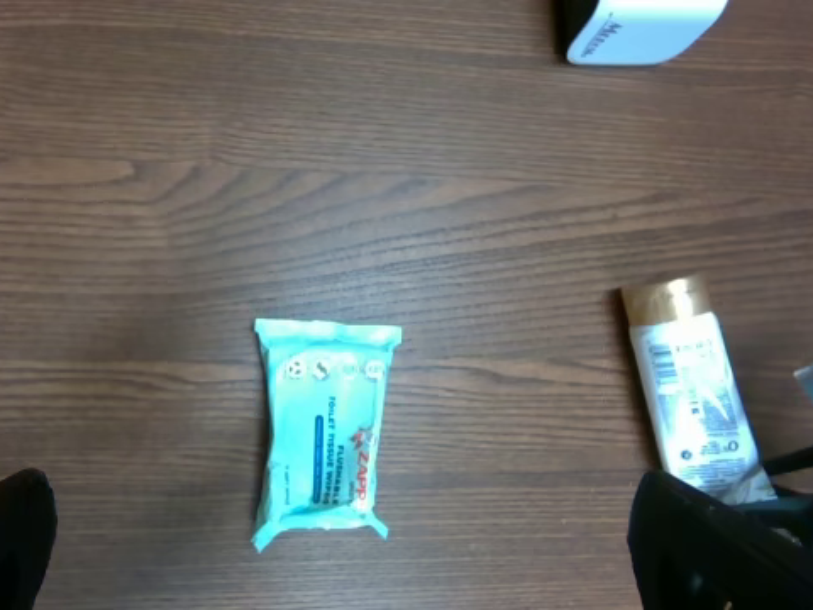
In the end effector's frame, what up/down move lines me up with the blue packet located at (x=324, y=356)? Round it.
For the arm to point straight at the blue packet located at (x=324, y=356), its up/down shift in the gripper's own frame is 4 inches down.
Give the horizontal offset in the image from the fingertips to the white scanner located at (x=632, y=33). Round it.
Measured sideways from the fingers, the position of the white scanner located at (x=632, y=33) is 8 inches right.
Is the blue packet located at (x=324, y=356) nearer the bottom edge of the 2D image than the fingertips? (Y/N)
N.
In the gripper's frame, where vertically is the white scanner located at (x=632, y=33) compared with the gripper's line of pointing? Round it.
The end-effector-frame vertical offset from the gripper line to the white scanner located at (x=632, y=33) comes out to 3 inches up.
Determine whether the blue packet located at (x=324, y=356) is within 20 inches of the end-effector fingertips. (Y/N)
Y.
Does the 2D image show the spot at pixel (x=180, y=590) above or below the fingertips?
The spot at pixel (x=180, y=590) appears below the fingertips in the 2D image.
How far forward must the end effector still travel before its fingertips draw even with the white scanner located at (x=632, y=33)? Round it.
The along-axis distance from the fingertips to the white scanner located at (x=632, y=33) works out to 13 inches.
